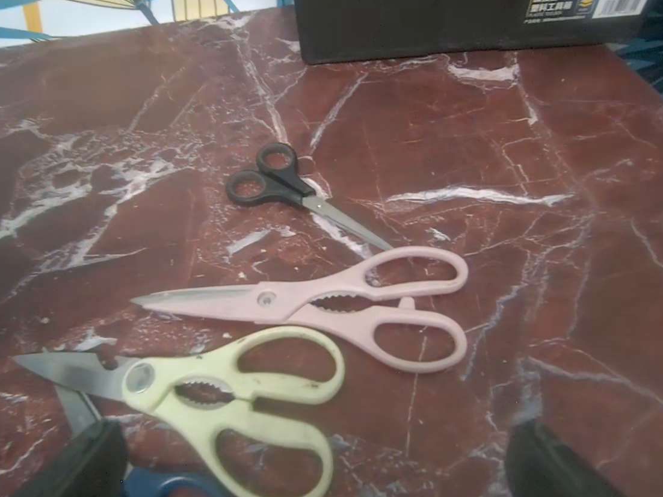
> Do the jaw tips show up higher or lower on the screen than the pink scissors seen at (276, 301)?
The jaw tips are lower in the image.
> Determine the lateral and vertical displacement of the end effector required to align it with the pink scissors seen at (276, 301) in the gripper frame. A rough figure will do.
To line the gripper up with the pink scissors seen at (276, 301) in its own frame, it should move 0.02 meters left and 0.07 meters down.
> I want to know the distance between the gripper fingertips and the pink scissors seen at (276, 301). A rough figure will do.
Around 0.16 meters to the pink scissors seen at (276, 301).
